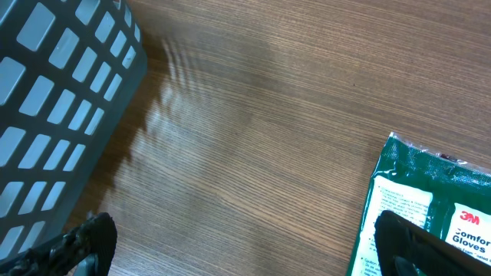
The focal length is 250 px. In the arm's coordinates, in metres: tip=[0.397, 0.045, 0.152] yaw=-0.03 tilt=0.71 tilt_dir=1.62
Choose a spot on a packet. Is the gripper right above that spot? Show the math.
Packet: pixel (426, 186)
Spot straight below the gripper: (255, 211)
Error right in the picture ≈ 0.163 m
Error up in the picture ≈ 0.025 m
Picture right, in the arm's axes = (cos(yaw), sin(yaw)) = (cos(-0.03), sin(-0.03)) = (1.000, -0.030)
Picture up, in the arm's axes = (-sin(yaw), cos(yaw)) = (0.030, 1.000)
Move = error right × picture right + error up × picture up = 0.163 × (1.000, -0.030) + 0.025 × (0.030, 1.000) = (0.164, 0.020) m
Goal = tip + move = (0.397, 0.045) + (0.164, 0.020) = (0.561, 0.065) m
Length of the move = √(0.164² + 0.020²) = 0.165 m
Lined up (within 0.02 m)? 0.165 ≥ 0.02, so no
